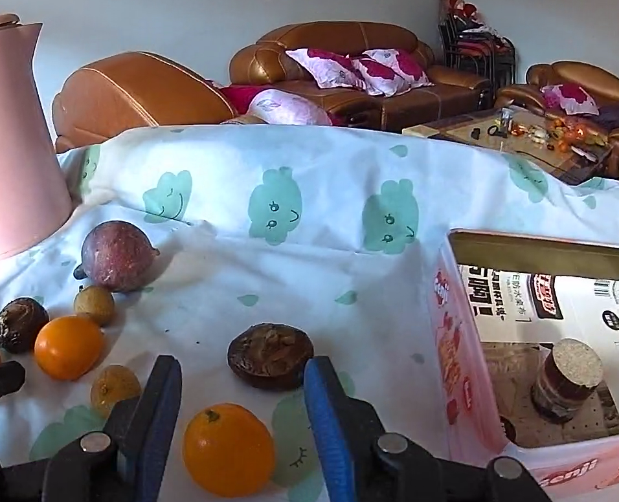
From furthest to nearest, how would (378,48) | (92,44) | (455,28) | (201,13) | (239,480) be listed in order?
(455,28) > (378,48) > (201,13) > (92,44) > (239,480)

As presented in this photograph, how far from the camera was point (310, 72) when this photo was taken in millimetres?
2272

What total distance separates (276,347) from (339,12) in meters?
3.40

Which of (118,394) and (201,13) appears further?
(201,13)

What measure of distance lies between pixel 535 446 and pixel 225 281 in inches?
8.44

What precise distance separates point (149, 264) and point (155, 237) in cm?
5.2

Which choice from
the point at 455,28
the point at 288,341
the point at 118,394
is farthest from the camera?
the point at 455,28

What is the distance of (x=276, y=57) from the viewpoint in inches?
91.24

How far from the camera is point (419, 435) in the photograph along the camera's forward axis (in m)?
0.17

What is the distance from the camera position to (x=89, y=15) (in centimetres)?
169.5

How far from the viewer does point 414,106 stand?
7.819 feet

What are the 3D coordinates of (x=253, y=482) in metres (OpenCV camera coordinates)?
(-0.018, 0.086, 0.128)

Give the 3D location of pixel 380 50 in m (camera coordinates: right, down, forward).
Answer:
(0.619, -1.588, 2.860)

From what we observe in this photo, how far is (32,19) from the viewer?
58.18 inches

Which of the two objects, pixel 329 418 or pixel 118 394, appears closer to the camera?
pixel 329 418

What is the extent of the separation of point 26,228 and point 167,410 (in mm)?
301

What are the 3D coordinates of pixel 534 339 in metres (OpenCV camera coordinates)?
(0.144, 0.053, 0.218)

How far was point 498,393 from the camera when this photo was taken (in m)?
0.19

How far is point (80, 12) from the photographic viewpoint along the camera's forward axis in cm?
165.3

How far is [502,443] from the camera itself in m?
0.12

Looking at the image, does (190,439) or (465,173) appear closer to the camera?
(190,439)

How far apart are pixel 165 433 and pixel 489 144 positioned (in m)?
1.75

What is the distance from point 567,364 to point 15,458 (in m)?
0.28
